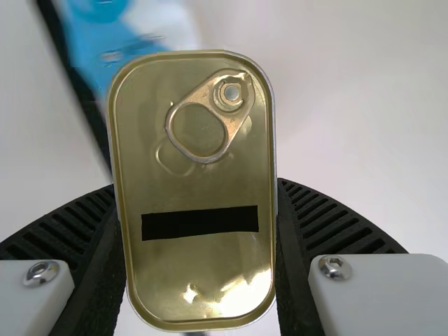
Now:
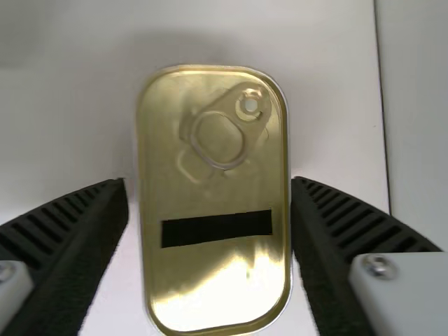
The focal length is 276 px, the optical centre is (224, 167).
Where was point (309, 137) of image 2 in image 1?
[411, 35]
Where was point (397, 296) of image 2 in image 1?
on the gripper
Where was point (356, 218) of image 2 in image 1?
on the gripper
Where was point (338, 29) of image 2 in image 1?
out of view
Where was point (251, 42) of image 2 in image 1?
out of view
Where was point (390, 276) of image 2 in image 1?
on the gripper
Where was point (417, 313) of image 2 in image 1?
on the gripper
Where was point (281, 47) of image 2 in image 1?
out of view
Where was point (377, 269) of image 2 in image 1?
on the gripper
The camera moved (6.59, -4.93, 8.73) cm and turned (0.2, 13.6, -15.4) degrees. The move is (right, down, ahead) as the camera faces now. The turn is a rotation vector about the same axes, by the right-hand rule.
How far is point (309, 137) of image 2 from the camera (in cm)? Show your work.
In image 1: (411, 35)
Lens distortion: small
With the camera's turn undone = (411, 35) rotated by (-0.2, -13.6, 15.4) degrees = (351, 92)
Parallax in y = 92 - 137 = -45 px
Pixels from centre = 92 - 167 = -75 px
Depth = (focal length * move down - pixels from centre * move ahead) / parallax = (276 * (-4.93) - (-75) * 8.73) / (-45) = (-1360.68 - (-654.75)) / (-45) = -705.93 / (-45) = 15.7 cm
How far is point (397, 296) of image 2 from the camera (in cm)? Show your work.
In image 1: it moves with the camera, so can't triangulate
Depth by eye ≈ 5.5 cm
